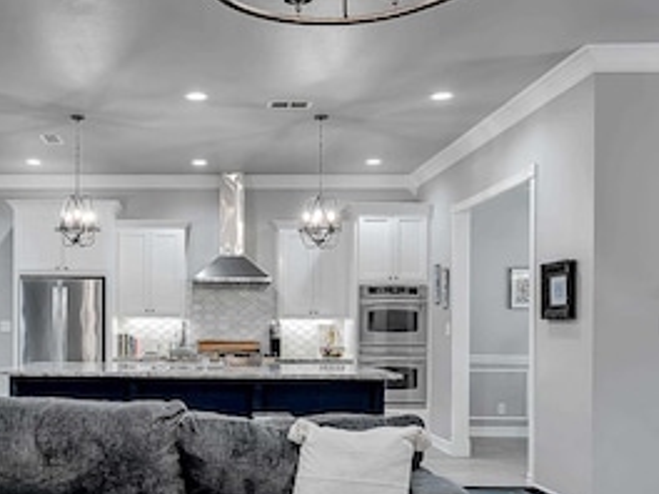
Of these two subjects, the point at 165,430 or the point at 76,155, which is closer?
the point at 165,430

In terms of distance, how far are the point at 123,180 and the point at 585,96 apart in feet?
16.3

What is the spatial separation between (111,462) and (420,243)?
18.5 ft

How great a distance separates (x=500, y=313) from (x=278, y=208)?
9.08ft

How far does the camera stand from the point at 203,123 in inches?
256

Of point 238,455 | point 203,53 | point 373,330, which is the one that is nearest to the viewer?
point 238,455

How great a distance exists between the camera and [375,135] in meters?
7.06

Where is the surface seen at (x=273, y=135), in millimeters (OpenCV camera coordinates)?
(-513, -945, 6988)

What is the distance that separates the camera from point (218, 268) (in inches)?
302

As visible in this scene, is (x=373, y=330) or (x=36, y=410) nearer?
(x=36, y=410)

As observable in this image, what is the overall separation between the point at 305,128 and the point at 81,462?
13.8 ft

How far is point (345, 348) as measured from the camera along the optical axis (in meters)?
8.34

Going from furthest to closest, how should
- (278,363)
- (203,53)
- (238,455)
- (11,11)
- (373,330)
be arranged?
(373,330), (278,363), (203,53), (11,11), (238,455)

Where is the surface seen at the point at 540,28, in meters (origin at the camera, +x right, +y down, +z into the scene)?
(1.13, -1.18, 4.66)

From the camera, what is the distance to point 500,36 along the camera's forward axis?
4749 millimetres

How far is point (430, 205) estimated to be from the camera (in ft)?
27.4

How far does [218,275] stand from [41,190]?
2357mm

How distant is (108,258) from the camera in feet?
26.3

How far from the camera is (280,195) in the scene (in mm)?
8685

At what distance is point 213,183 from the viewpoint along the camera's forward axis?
858cm

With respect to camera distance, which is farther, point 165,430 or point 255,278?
point 255,278

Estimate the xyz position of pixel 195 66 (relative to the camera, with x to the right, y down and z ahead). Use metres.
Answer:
(-0.87, -1.14, 5.11)

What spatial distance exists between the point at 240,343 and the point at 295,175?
74.7 inches
